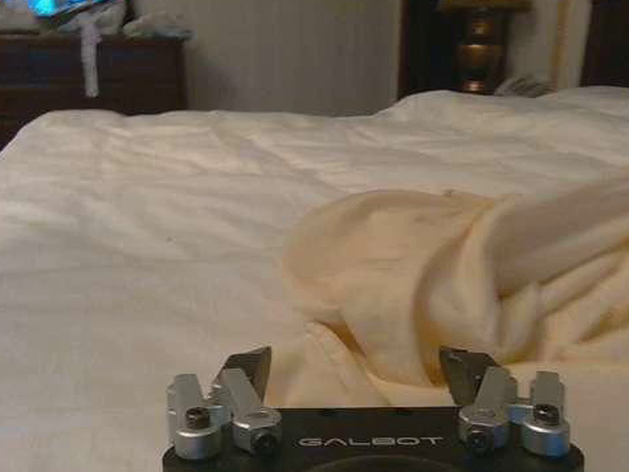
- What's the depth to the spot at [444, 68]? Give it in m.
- 3.69 m.
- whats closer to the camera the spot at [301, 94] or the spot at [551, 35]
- The spot at [551, 35].
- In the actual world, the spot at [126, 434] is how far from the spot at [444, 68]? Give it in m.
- 3.81 m.
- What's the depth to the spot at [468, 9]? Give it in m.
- 2.56 m.
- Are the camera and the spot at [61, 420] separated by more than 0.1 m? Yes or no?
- Yes.
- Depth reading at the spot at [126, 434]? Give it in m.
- 0.25 m.
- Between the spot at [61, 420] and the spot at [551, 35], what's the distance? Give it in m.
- 2.70 m.
